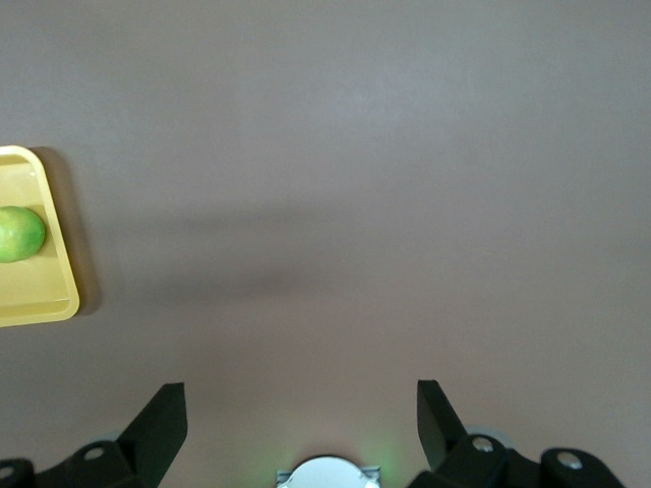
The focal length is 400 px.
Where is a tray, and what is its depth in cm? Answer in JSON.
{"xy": [40, 299], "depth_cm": 61.6}
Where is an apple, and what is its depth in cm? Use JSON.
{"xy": [18, 234], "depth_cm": 53.6}
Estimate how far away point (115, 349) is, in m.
0.643
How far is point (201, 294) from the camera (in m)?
0.619
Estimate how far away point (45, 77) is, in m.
0.541
